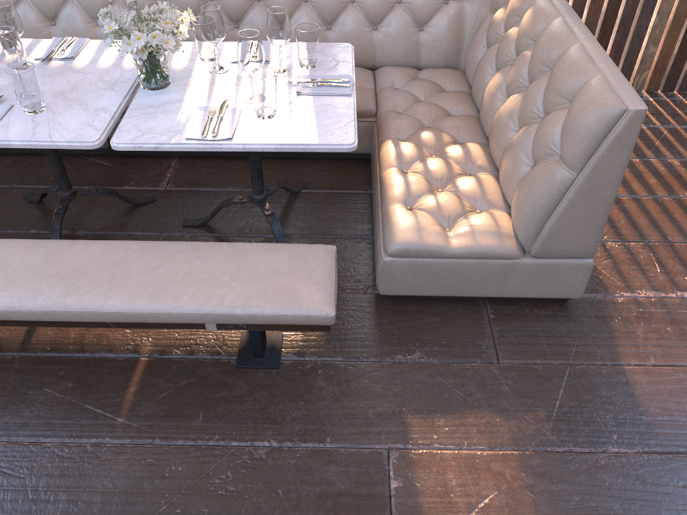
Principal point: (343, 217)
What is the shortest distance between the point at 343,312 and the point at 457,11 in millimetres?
1716

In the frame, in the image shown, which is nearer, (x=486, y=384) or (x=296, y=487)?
(x=296, y=487)

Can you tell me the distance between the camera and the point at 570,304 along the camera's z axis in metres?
2.27

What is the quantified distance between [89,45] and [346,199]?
4.18 feet

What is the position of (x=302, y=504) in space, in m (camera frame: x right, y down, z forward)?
(-0.12, 0.81, 1.68)

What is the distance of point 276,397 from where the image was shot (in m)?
1.95

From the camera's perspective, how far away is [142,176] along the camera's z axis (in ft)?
9.48

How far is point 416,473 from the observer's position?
1758 millimetres

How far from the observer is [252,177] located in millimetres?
2433

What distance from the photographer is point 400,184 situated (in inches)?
91.7

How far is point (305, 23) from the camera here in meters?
2.26

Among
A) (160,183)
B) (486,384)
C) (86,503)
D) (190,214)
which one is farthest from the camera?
(160,183)

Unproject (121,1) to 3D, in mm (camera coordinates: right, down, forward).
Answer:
(-1142, -1109, 3048)

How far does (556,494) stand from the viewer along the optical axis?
1711 mm

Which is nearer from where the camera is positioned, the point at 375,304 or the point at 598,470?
the point at 598,470

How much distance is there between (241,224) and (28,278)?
97cm

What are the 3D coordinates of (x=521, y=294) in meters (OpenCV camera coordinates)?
(0.66, 0.29, 2.21)

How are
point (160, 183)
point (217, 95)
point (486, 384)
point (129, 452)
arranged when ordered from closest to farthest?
1. point (129, 452)
2. point (486, 384)
3. point (217, 95)
4. point (160, 183)

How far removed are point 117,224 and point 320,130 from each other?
117 centimetres

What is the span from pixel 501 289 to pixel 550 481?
68 centimetres

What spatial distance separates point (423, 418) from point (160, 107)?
137 cm

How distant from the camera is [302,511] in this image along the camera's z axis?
1.67 meters

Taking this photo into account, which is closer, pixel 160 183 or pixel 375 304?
pixel 375 304
